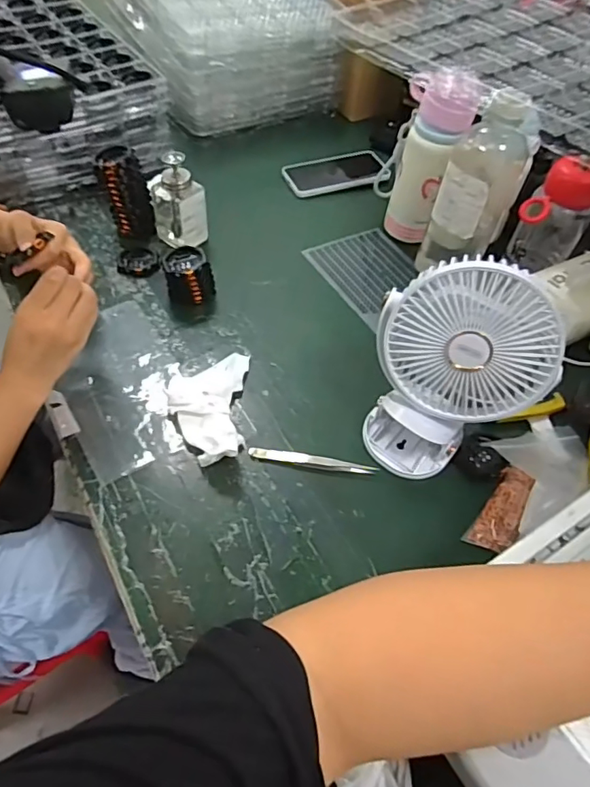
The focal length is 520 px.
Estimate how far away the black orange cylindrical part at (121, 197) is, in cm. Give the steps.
Edge pixels: (110, 146), (145, 247)
True size parallel to the image plane ≈ 14.3 cm
Size in pixels = √((145 − 110)² + (247 − 146)²) = 107 px
Depth = focal length × true size / size in pixels = 520 × 14.3 / 107 = 69.5 cm
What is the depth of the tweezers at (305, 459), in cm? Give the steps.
Edge pixels: (247, 451), (377, 472)
True size parallel to the image plane ≈ 13.2 cm
Size in pixels = √((377 − 247)² + (472 − 451)²) = 132 px
Depth = focal length × true size / size in pixels = 520 × 13.2 / 132 = 52.0 cm
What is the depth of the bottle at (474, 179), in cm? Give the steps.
Edge pixels: (506, 88), (428, 267)
True size parallel to the image plane ≈ 23.3 cm
Size in pixels = √((506 − 428)² + (267 − 88)²) = 195 px
Depth = focal length × true size / size in pixels = 520 × 23.3 / 195 = 62.1 cm
